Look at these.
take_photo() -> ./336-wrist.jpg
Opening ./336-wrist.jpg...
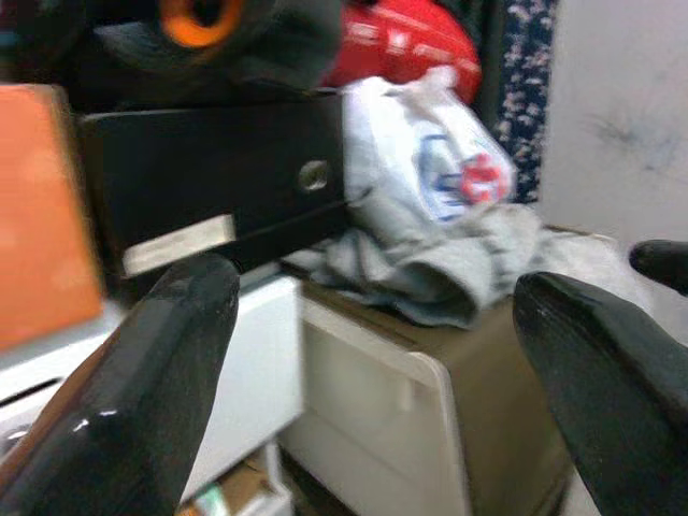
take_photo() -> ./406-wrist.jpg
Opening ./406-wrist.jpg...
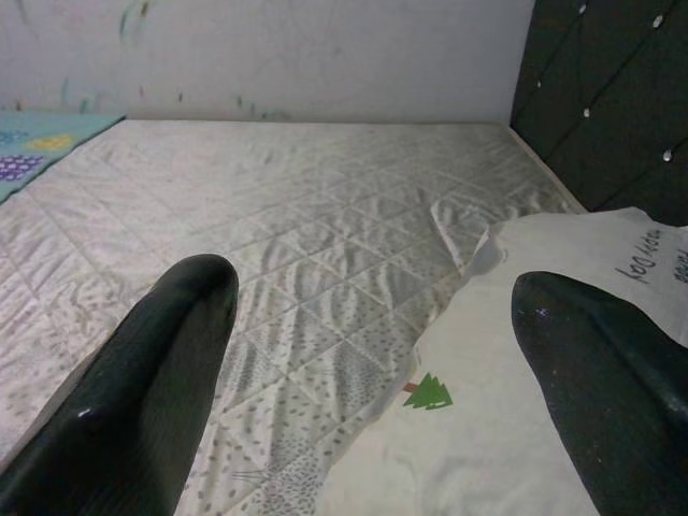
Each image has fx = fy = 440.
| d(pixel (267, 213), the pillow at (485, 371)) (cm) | 59.9 |
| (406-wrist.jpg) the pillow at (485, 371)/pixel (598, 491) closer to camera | pixel (598, 491) |
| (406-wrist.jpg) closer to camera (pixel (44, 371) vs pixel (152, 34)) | pixel (44, 371) |
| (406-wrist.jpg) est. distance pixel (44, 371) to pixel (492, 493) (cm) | 54.5 |
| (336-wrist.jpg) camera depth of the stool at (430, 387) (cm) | 30.9 |
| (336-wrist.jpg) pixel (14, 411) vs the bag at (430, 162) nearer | pixel (14, 411) |
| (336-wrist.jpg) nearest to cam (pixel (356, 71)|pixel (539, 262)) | pixel (539, 262) |
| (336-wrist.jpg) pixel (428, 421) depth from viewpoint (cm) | 32.3 |
